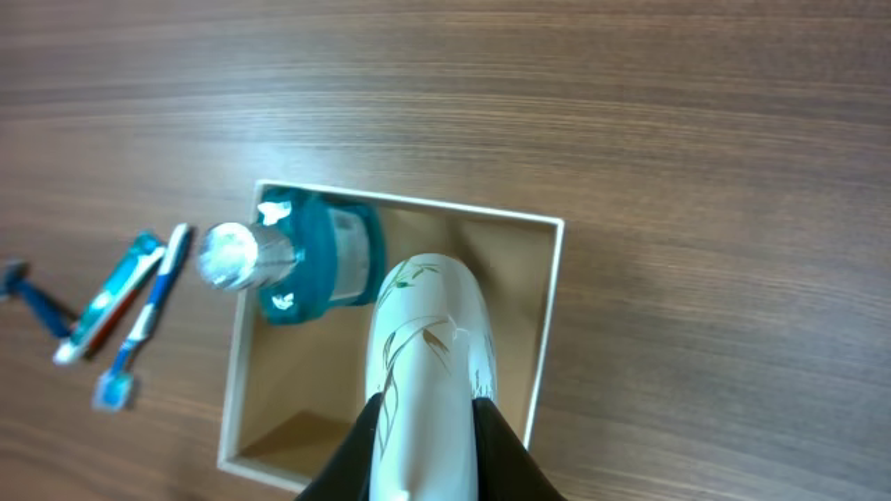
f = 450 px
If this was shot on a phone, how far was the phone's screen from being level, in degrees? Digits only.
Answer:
11
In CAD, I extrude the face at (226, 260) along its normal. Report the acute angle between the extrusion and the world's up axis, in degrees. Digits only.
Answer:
8
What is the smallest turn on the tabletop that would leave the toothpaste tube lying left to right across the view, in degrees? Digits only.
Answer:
52
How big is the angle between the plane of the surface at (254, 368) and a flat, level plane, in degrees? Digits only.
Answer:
89
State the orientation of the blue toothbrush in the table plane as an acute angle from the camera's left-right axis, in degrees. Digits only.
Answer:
58
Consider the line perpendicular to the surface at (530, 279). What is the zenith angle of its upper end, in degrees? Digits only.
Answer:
1
